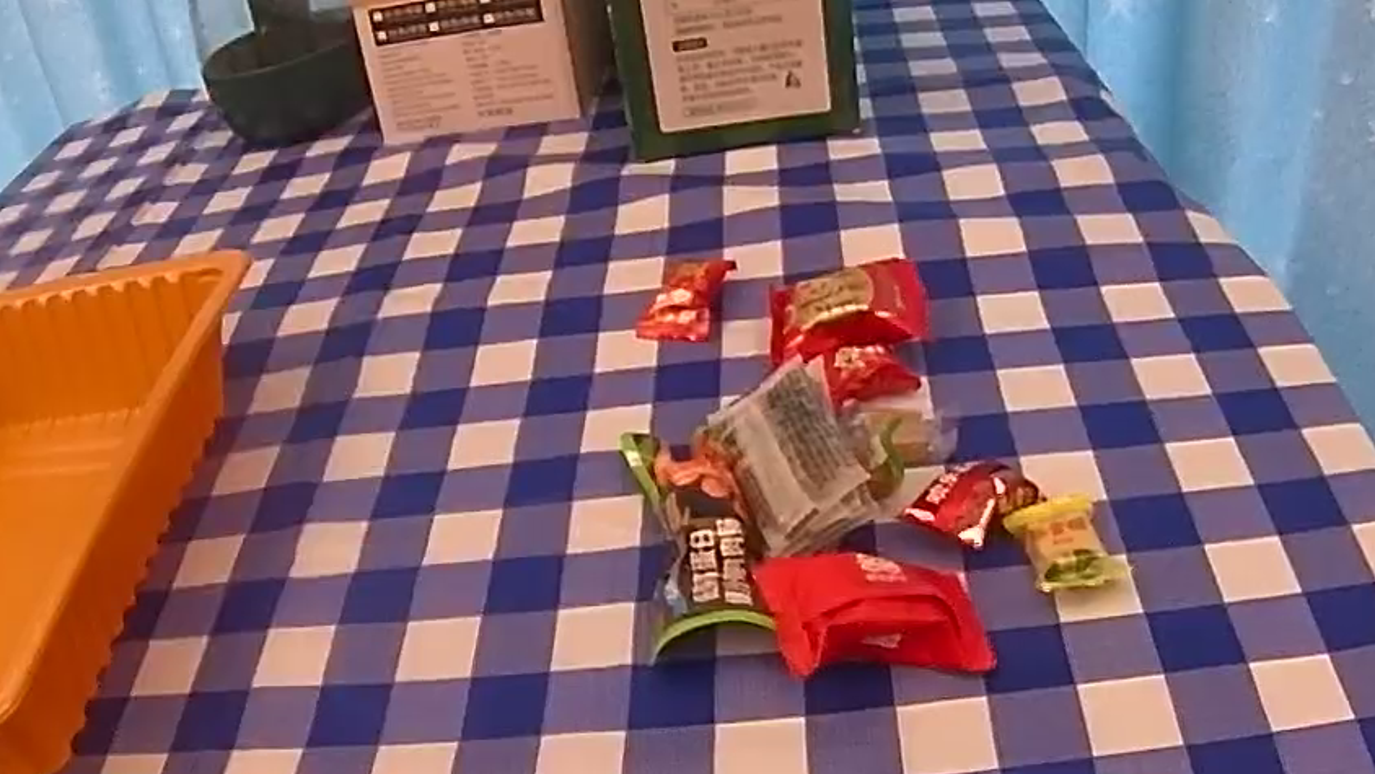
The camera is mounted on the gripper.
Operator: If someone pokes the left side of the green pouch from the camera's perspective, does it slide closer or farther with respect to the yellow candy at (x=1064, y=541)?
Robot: Closer
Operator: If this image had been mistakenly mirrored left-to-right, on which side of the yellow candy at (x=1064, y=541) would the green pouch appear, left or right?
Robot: Right
